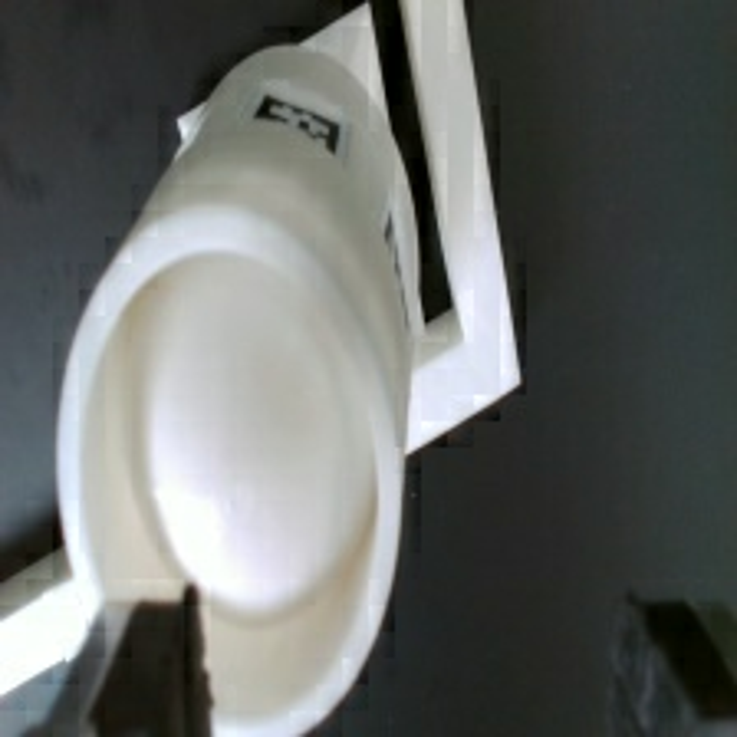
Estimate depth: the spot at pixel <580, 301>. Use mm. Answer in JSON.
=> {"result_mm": 252}
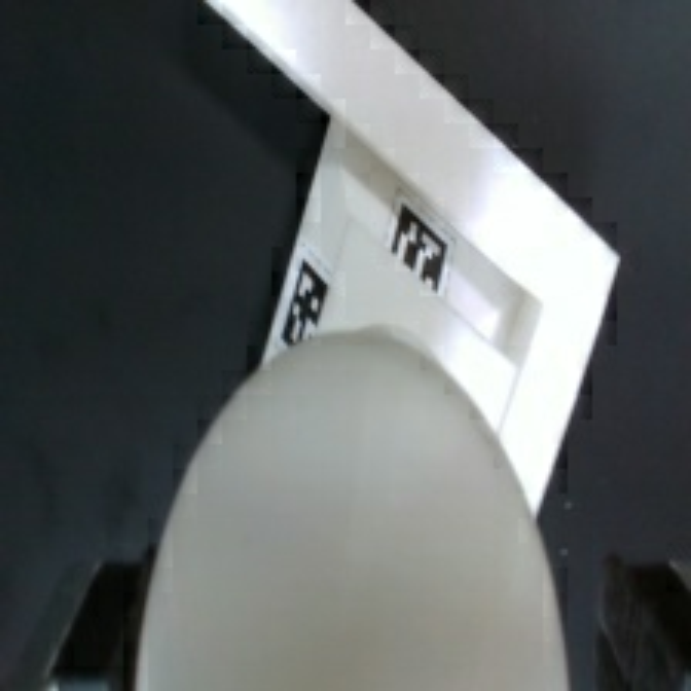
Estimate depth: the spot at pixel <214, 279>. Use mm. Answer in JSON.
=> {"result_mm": 202}
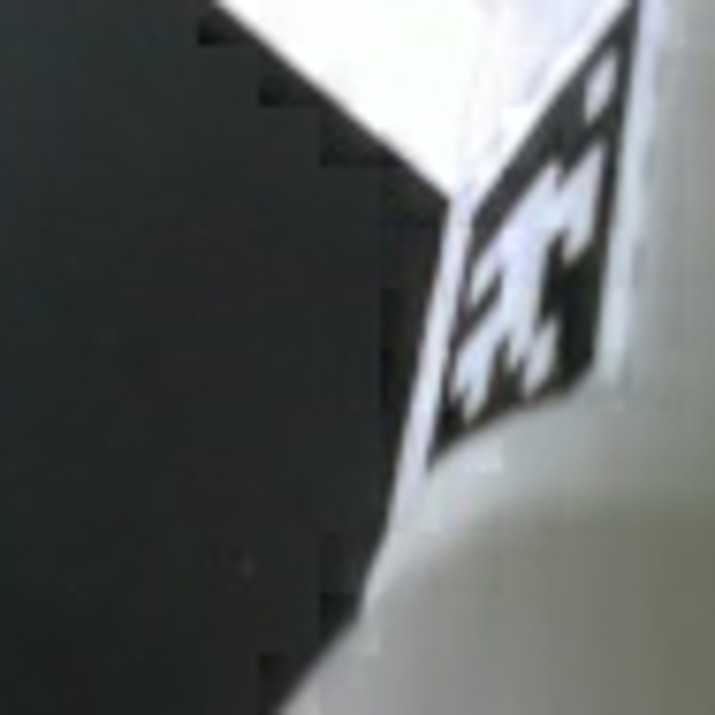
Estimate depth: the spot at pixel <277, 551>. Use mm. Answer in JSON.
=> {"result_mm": 265}
